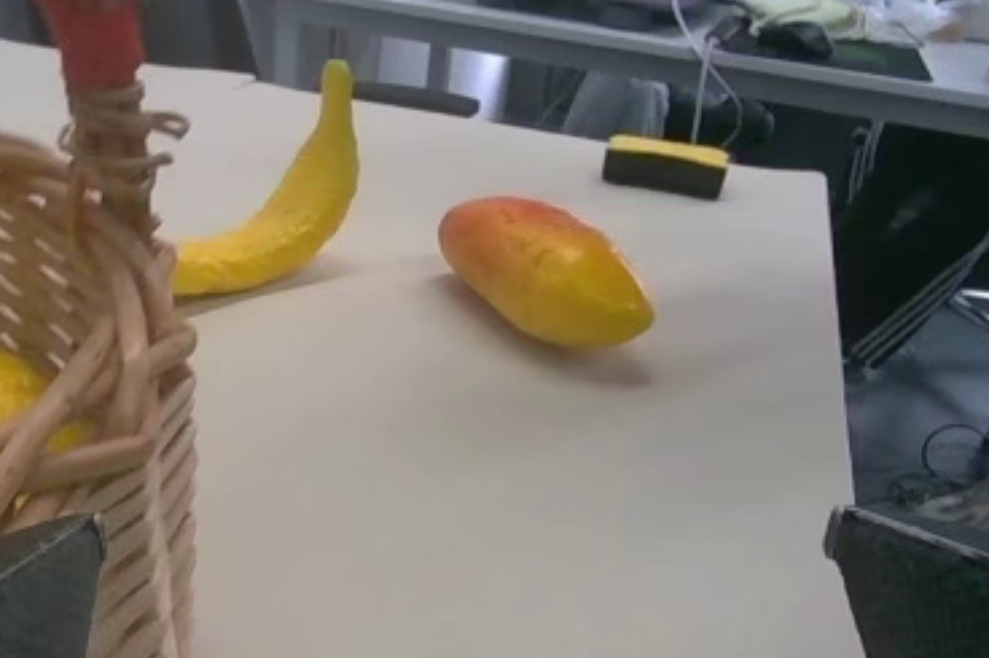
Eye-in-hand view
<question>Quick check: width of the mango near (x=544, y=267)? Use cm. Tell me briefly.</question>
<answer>Close to 4.5 cm.</answer>
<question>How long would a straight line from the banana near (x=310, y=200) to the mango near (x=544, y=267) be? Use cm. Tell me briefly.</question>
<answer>Approximately 10.3 cm.</answer>
